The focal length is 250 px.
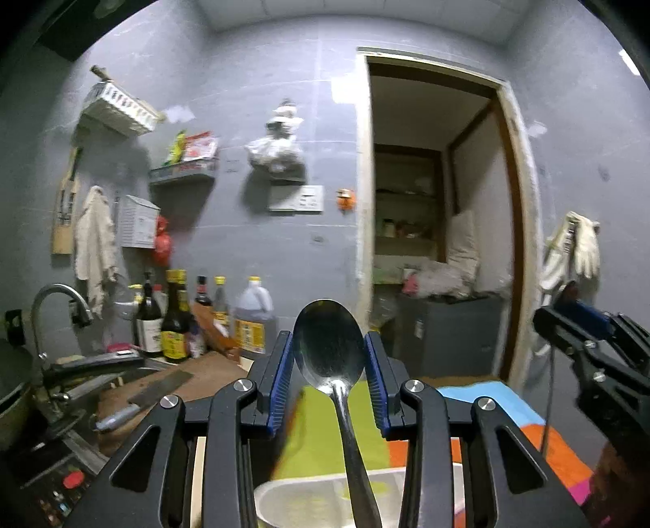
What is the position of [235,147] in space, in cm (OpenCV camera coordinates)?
(-33.1, -46.1, 78.0)

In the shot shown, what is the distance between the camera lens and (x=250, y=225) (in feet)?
2.582

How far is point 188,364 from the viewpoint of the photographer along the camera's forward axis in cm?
55.2

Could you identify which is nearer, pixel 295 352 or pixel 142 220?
pixel 295 352

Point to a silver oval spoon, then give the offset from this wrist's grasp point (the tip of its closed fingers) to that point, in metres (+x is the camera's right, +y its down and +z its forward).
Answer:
(328,345), offset (0.001, 0.000, -0.014)

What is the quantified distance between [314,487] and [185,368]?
1.674 feet

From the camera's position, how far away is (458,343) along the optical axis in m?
1.130

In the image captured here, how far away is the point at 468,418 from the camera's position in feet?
0.208

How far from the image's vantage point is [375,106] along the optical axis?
1.564 metres

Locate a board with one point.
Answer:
(123,390)

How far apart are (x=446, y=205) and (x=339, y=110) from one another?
4.935 ft

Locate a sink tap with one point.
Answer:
(57,288)

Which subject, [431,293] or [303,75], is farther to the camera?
[431,293]

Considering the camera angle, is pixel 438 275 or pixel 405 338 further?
pixel 405 338

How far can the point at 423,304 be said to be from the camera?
1.202 meters

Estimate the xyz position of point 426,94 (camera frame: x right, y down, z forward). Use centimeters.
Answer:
(70.9, -127.7, 132.7)

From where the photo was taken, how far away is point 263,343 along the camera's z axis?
69.4cm

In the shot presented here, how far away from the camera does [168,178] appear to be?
26.99 inches

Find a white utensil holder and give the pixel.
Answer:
(300, 493)

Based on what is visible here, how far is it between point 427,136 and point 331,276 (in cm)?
183.5

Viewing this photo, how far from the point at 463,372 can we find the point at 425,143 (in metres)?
1.863

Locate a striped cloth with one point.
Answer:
(492, 392)

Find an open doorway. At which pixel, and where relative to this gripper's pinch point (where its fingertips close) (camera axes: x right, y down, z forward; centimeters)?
(434, 227), offset (94.0, -44.3, 187.5)
